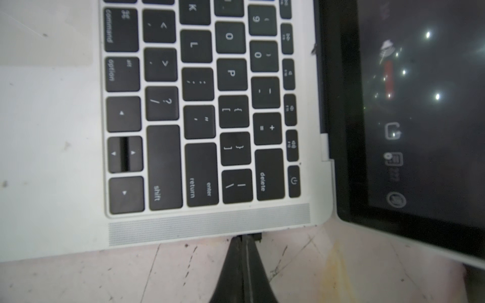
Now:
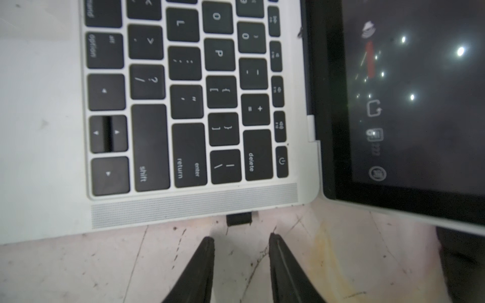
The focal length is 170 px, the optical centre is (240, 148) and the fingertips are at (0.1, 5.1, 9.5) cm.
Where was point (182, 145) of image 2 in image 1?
[194, 164]
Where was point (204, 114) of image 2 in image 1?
[216, 134]
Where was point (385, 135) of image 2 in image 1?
[404, 159]
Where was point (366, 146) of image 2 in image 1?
[384, 170]
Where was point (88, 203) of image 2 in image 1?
[105, 221]
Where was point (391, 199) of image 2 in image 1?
[412, 228]
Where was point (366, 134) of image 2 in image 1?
[384, 157]
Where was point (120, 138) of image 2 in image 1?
[135, 158]
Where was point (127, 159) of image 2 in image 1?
[142, 178]
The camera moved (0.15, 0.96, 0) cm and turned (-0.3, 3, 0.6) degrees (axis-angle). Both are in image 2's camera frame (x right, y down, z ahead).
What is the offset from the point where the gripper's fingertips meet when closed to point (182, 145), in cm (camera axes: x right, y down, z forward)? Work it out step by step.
Same point in image 1: (194, 164)
Lens distortion: small
With the camera's turn undone = (194, 164) rotated by (0.3, -3, -0.6) degrees = (184, 164)
Disparity in y = 164 − 145 = 19 px
Pixels from centre = 164 − 148 = 16 px
Depth = (focal length × move down − pixels from centre × move ahead) ÷ disparity = (170 × 0.96 − 16 × 0) ÷ 19 = (163.2 − 0) ÷ 19 = 163.2 ÷ 19 = 8.6 cm
Right of the camera = (x − centre x) × depth ÷ focal length = (182 − 240) × 8.6 ÷ 170 = -2.9 cm
Down from the camera = (y − centre y) × depth ÷ focal length = (145 − 148) × 8.6 ÷ 170 = -0.2 cm
Offset = (right, down, depth) − fingertips = (-2.9, -0.2, 8.6) − (0.1, 5.1, 9.5) = (-3.0, -5.3, -0.9) cm
Between the fingers? no
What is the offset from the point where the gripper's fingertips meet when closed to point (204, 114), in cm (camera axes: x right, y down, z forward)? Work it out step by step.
Same point in image 1: (216, 134)
Lens distortion: small
With the camera's turn undone = (216, 134) rotated by (0.3, -3, -0.6) degrees = (207, 133)
Disparity in y = 133 − 114 = 19 px
Pixels from centre = 133 − 148 = -15 px
Depth = (focal length × move down − pixels from centre × move ahead) ÷ disparity = (170 × 0.96 − (-15) × 0) ÷ 19 = (163.2 − 0) ÷ 19 = 163.2 ÷ 19 = 8.6 cm
Right of the camera = (x − centre x) × depth ÷ focal length = (204 − 240) × 8.6 ÷ 170 = -1.8 cm
Down from the camera = (y − centre y) × depth ÷ focal length = (114 − 148) × 8.6 ÷ 170 = -1.7 cm
Offset = (right, down, depth) − fingertips = (-1.8, -1.7, 8.6) − (0.1, 5.1, 9.5) = (-1.9, -6.8, -0.9) cm
Between the fingers? no
